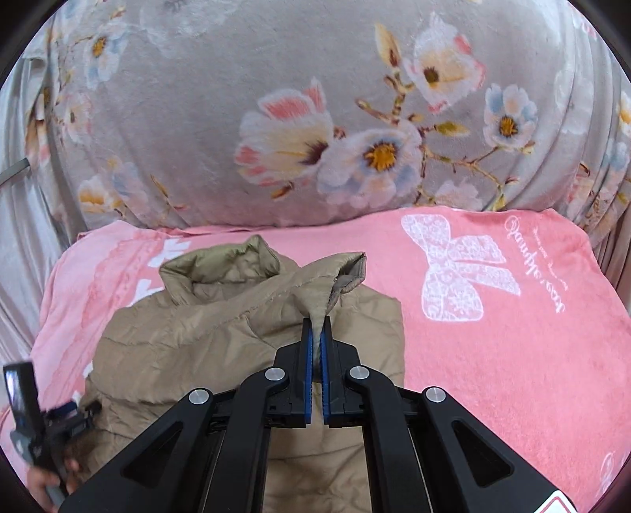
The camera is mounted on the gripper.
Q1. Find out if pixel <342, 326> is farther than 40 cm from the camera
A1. No

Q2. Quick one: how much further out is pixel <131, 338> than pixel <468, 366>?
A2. ~3.9 cm

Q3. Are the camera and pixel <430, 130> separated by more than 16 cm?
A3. Yes

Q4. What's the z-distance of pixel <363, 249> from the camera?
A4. ~44.7 cm

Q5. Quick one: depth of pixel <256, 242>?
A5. ~38.2 cm

